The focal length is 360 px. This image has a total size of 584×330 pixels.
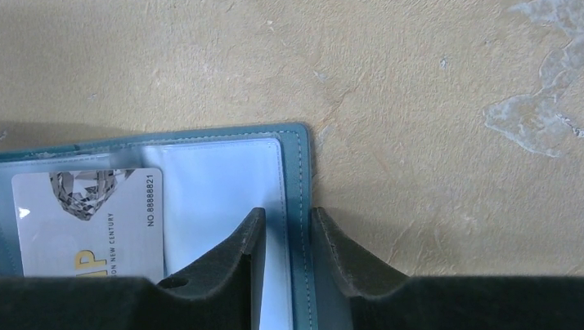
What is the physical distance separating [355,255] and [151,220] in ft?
0.343

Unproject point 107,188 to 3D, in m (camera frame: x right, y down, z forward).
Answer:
(-0.078, 0.010, 0.150)

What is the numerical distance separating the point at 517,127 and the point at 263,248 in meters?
0.105

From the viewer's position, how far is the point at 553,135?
132mm

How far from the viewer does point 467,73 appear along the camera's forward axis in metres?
0.131

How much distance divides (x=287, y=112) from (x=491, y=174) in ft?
0.277

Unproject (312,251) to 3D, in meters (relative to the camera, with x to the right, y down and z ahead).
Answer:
(0.008, 0.034, 0.138)

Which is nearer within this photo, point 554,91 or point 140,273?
point 554,91

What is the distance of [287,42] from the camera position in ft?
0.456

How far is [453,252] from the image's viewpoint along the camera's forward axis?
5.85 inches

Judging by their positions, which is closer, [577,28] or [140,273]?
[577,28]

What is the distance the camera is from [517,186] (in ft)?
0.453

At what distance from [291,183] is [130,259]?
0.081 meters

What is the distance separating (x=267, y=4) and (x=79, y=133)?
0.103 m

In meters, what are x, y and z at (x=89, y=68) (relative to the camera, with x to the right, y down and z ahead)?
(-0.088, -0.042, 0.155)

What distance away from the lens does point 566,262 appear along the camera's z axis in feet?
0.466

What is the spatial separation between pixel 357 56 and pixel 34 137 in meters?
0.153

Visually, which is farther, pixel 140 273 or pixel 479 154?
pixel 140 273

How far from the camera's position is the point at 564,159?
13.3 cm

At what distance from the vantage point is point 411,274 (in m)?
0.154

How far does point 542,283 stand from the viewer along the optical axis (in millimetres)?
33
